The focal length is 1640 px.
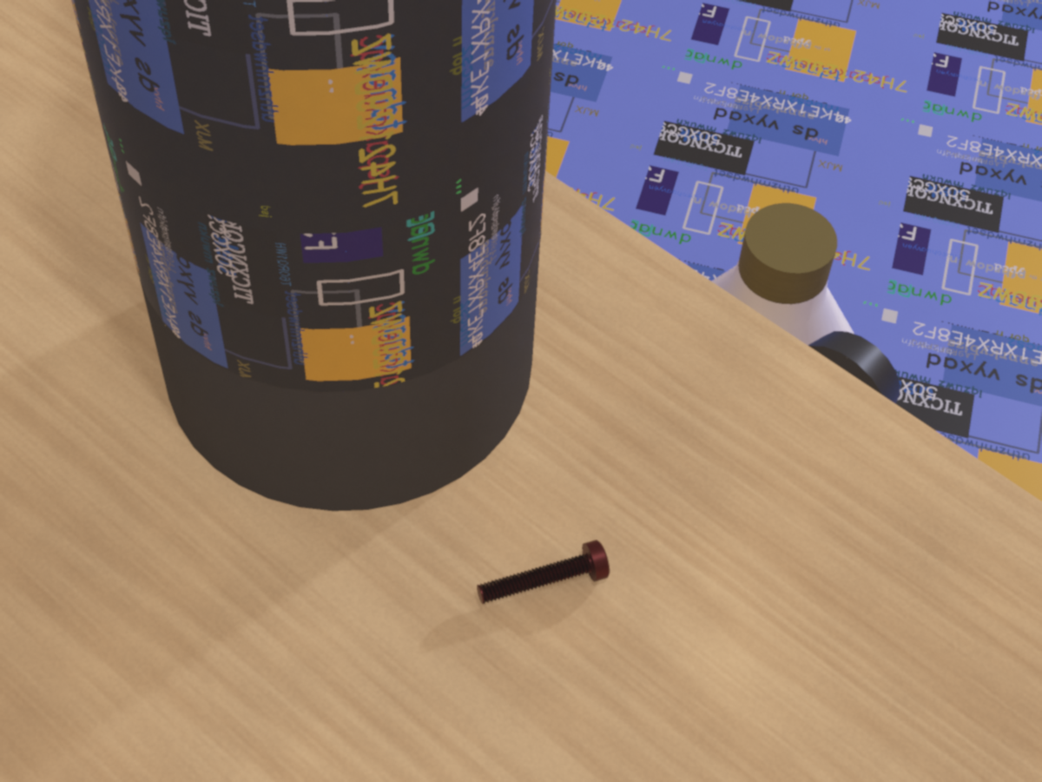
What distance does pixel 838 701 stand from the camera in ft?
0.985

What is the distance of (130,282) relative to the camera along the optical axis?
352 mm

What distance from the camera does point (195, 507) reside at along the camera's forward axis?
320 millimetres

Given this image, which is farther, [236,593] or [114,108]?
[236,593]

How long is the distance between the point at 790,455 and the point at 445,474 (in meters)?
0.070

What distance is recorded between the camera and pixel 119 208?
36.4 centimetres

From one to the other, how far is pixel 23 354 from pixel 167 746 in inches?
3.74

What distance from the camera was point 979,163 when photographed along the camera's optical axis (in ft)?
3.232

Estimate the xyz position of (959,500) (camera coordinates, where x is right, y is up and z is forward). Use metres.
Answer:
(0.087, -0.022, 0.326)

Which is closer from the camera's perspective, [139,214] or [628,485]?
[139,214]

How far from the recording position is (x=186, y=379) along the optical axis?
0.305m

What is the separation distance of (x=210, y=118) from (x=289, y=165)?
1.3 cm

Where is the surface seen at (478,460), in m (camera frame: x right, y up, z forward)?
(-0.009, -0.014, 0.326)

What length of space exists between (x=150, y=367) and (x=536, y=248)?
0.090m

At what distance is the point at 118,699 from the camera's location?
0.296 metres

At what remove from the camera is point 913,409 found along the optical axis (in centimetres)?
87.8

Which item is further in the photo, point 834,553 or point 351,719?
point 834,553
